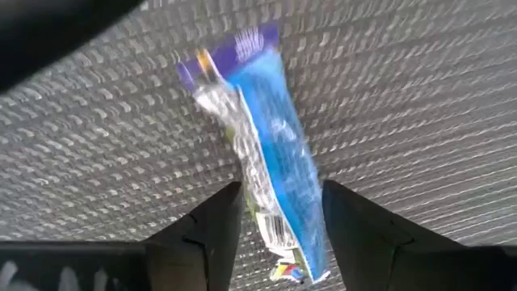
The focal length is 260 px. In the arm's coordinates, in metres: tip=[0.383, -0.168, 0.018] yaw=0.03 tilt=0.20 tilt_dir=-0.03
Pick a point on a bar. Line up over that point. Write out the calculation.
Bar: at (271, 162)
Spot straight below the gripper: (279, 184)
Gap right in the image ≈ -0.004 m
Gap up in the image ≈ 0.009 m
Image right, in the arm's axes = (cos(yaw), sin(yaw)) = (cos(0.03), sin(0.03)) = (1.000, 0.030)
Image up, in the arm's axes = (-sin(yaw), cos(yaw)) = (-0.030, 1.000)
Move = gap right × image right + gap up × image up = -0.004 × (1.000, 0.030) + 0.009 × (-0.030, 1.000) = (-0.004, 0.009) m
Target = tip + move = (0.383, -0.168) + (-0.004, 0.009) = (0.379, -0.159) m
Distance to move = √((-0.004)² + 0.009²) = 0.010 m
Lined up already (within 0.02 m)? 0.010 < 0.02, so yes
